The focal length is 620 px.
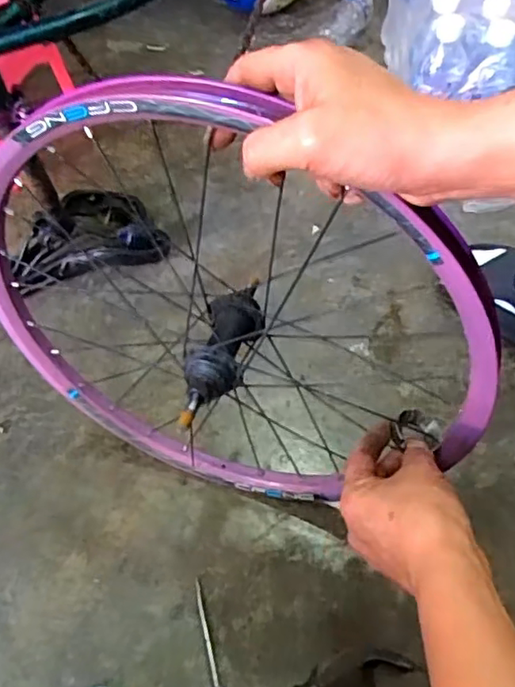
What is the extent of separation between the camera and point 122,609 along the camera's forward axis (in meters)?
0.58

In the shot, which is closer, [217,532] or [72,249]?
[217,532]

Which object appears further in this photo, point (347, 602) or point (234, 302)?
point (347, 602)

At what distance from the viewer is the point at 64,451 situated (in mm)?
669

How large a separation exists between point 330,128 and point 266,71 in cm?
6.1

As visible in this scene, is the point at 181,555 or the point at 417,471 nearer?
the point at 417,471

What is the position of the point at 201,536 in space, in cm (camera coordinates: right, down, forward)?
(-5.6, 19.2, 62.3)

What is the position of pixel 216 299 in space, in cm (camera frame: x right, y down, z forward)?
(-3.3, -3.5, 50.2)

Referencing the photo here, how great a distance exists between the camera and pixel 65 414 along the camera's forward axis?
69.2 cm

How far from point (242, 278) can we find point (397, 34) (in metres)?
0.52

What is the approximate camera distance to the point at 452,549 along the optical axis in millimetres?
352

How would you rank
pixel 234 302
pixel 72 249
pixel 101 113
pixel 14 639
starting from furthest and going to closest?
pixel 72 249
pixel 14 639
pixel 234 302
pixel 101 113

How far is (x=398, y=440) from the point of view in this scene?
0.49 meters

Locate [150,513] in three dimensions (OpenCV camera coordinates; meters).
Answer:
(-0.108, 0.172, 0.635)

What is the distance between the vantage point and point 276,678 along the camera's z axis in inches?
21.58

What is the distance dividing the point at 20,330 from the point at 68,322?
0.21 m

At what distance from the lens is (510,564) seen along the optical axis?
607 millimetres

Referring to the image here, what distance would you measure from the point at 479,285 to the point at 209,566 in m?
0.39

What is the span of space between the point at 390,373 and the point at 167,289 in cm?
29.9

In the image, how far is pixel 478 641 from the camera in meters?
0.30

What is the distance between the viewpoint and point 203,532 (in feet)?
2.05

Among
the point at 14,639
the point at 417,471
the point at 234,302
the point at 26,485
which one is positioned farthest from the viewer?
the point at 26,485
